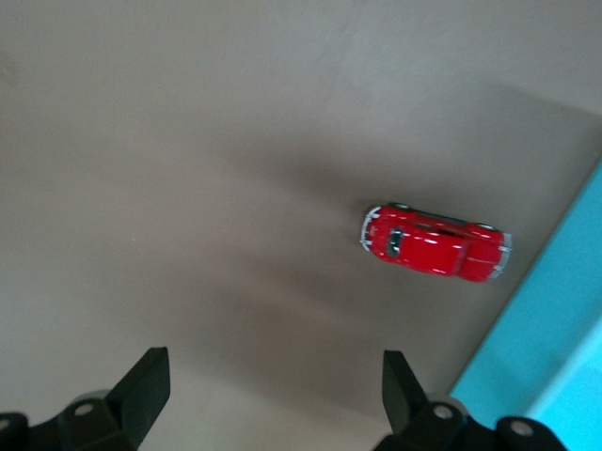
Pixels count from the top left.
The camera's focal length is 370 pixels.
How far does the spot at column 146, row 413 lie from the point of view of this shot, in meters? roughly 0.128 m
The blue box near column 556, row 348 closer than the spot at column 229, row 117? yes
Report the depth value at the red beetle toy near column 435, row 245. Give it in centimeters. roughly 26.3 cm
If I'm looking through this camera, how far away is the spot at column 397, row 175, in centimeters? roughly 29.6 cm
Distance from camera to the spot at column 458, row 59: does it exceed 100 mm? yes
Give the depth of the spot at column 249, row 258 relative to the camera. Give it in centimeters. roughly 34.0 cm
